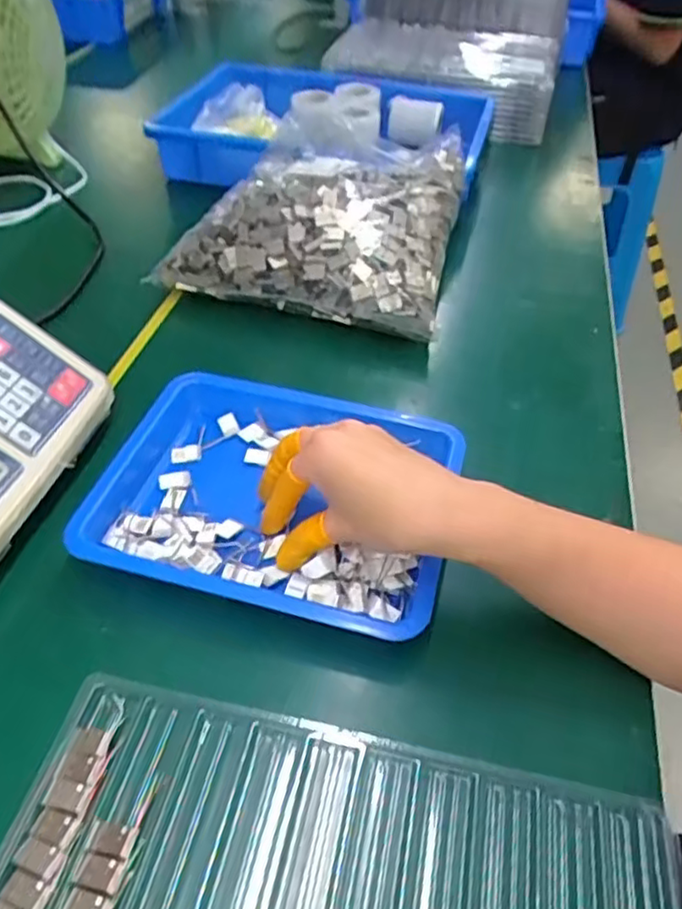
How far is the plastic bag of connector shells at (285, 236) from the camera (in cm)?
62.0
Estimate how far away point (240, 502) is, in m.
0.409
